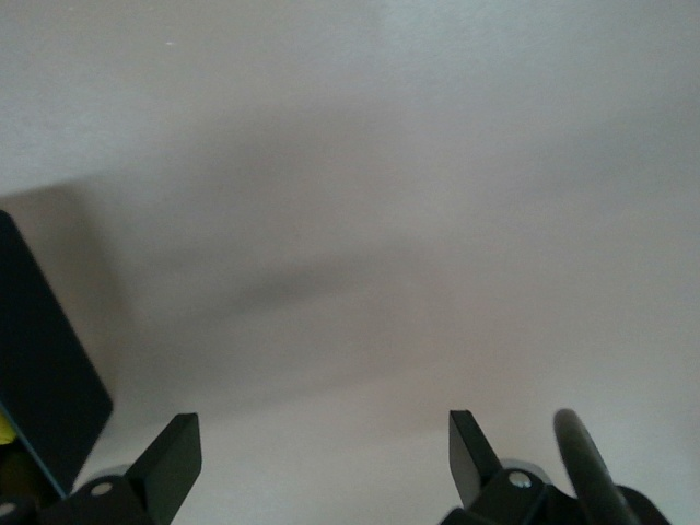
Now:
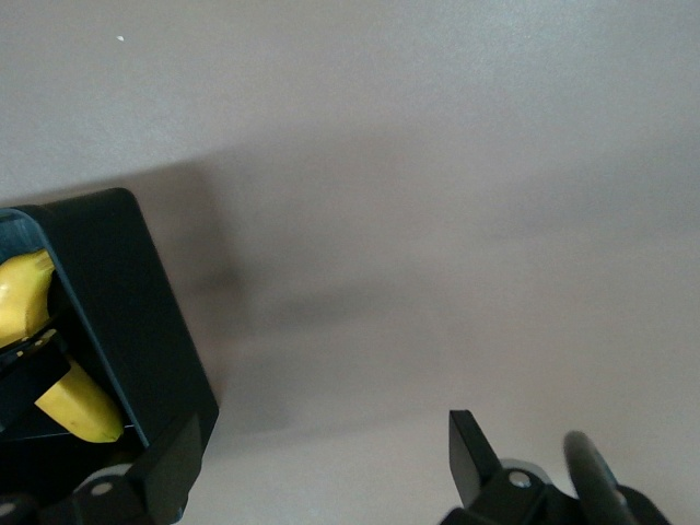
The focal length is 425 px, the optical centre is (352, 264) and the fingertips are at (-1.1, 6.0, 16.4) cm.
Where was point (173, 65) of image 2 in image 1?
[36, 98]
